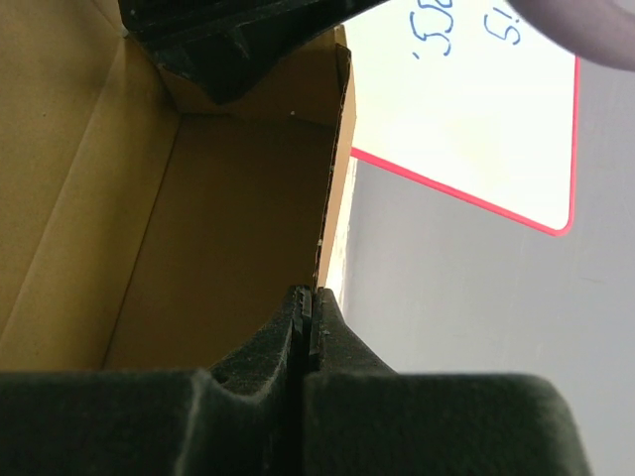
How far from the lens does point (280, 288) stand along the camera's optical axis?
7.27 inches

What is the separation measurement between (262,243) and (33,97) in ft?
0.319

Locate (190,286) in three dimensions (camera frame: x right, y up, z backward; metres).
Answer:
(-0.057, -0.022, -0.194)

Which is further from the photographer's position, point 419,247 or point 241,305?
point 419,247

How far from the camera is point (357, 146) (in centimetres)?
31.8

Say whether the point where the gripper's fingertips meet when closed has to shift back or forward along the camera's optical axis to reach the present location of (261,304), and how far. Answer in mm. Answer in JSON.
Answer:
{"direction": "forward", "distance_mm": 37}

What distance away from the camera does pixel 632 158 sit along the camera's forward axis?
0.512m

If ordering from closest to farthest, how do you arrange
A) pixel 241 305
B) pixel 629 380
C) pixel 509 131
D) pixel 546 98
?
pixel 241 305 → pixel 509 131 → pixel 546 98 → pixel 629 380

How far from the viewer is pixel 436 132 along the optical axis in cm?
35.5

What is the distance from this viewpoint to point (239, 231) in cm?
19.4

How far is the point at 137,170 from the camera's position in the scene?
0.645ft

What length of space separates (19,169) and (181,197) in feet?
0.235

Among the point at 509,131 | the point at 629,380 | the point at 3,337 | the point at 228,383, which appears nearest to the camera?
the point at 228,383

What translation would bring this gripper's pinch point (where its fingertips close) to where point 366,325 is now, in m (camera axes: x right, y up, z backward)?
(0.077, -0.115, -0.508)

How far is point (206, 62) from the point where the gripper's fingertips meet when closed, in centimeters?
8.9

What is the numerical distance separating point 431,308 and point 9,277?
55.4cm

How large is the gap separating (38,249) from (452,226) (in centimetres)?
52.9

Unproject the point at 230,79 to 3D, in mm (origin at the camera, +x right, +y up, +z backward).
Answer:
(-32, 59, -163)

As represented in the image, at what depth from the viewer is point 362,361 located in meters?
0.081

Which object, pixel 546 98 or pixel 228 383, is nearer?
pixel 228 383

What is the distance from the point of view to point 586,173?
531mm

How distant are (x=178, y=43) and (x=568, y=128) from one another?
42.8 cm

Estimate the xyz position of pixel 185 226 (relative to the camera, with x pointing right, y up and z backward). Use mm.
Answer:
(-61, 5, -202)

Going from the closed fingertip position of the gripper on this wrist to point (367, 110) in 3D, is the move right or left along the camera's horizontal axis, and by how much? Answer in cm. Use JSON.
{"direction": "right", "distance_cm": 3.9}

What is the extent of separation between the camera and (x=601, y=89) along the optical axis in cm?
51.6

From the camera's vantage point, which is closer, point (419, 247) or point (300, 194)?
point (300, 194)

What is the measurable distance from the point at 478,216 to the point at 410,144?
28.6 cm
